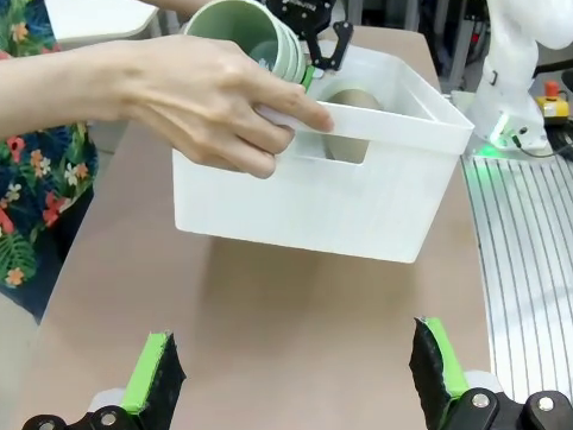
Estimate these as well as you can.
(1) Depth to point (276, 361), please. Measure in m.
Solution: Depth: 0.497 meters.
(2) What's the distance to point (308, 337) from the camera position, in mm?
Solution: Close to 518 millimeters.
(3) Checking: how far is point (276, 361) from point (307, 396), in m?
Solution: Close to 0.057 meters.
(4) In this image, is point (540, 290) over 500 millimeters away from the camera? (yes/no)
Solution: Yes.
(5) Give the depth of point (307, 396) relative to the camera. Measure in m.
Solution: Looks like 0.471 meters.
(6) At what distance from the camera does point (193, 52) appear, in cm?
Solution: About 24.9 centimeters.
